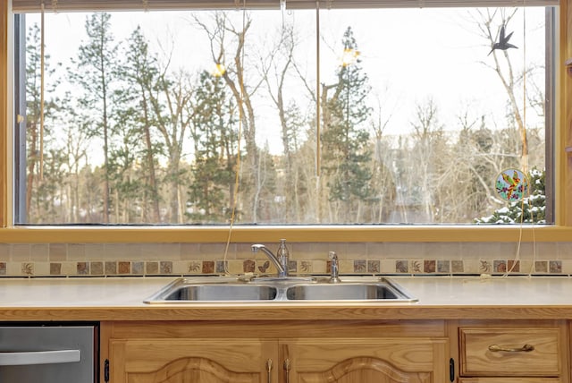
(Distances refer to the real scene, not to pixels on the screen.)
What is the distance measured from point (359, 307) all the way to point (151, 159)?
1.24 metres

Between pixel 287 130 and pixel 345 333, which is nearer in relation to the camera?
pixel 345 333

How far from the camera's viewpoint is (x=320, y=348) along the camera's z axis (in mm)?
1615

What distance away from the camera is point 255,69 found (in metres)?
2.37

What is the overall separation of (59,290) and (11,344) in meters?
0.33

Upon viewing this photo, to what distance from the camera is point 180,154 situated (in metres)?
2.37

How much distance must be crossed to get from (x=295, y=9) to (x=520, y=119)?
1.12 metres

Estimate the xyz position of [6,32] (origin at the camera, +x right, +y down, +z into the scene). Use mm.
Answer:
(-1224, -695, 2293)

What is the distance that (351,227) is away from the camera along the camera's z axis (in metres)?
2.24

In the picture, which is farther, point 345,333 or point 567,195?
point 567,195

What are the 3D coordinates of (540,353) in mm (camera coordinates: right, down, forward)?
(781, 498, 1607)

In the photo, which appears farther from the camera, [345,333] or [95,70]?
[95,70]

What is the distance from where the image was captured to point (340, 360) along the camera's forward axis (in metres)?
1.61

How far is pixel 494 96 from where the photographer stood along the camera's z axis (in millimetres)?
2348

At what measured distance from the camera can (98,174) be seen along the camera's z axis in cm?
237

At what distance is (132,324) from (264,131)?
1.08 metres

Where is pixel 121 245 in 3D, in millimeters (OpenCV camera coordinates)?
(-701, 231, 2236)

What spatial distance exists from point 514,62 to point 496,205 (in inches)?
25.5

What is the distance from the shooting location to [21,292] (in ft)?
6.21

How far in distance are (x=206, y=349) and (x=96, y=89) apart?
4.47 feet

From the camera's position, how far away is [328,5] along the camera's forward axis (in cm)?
231
